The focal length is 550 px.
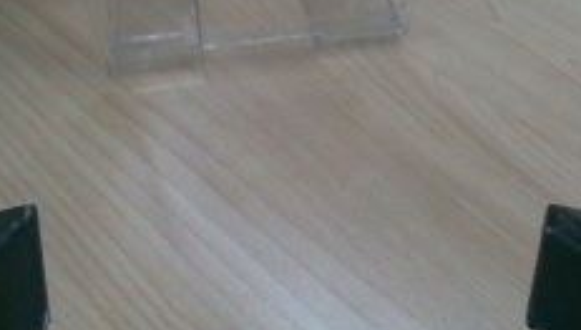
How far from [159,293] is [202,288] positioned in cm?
1.6

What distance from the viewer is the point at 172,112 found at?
0.246 metres

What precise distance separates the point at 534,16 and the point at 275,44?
0.128m

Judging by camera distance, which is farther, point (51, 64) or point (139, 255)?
point (51, 64)

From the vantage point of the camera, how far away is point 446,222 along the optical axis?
0.218m

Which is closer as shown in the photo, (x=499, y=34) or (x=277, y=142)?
(x=277, y=142)

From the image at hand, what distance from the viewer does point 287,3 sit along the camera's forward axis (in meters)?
0.287

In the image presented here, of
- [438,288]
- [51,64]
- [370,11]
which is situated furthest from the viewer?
[370,11]

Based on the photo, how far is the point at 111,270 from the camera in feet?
0.664

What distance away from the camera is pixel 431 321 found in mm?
196

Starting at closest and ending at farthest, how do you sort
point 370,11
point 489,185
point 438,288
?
1. point 438,288
2. point 489,185
3. point 370,11

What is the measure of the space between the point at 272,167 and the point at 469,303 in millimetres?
92

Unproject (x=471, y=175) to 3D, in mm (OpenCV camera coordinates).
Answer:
(73, 4, 231)

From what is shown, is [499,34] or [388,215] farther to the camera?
[499,34]

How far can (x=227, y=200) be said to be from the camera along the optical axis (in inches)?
8.71

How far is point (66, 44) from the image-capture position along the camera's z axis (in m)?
0.269

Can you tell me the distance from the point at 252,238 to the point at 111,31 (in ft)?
0.451

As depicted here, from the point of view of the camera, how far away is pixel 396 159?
234mm

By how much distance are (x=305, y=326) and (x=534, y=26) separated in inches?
7.38

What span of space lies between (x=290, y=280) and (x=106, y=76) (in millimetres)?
134

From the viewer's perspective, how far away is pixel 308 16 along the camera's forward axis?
0.282m

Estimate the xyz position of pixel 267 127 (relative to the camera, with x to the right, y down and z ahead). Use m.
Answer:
(-0.011, -0.016, 0.242)

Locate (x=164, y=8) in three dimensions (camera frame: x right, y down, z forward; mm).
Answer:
(-66, -81, 284)
